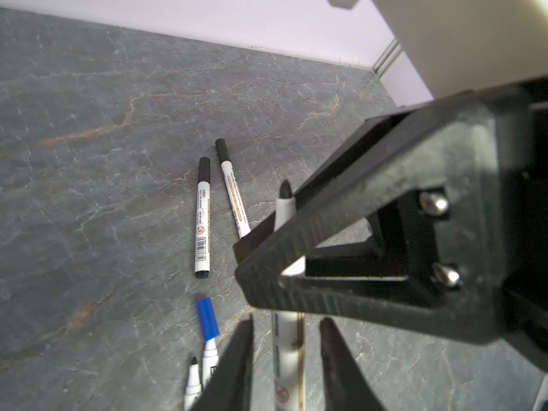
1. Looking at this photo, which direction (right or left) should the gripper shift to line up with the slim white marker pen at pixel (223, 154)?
left
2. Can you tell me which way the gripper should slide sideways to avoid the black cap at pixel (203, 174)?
right
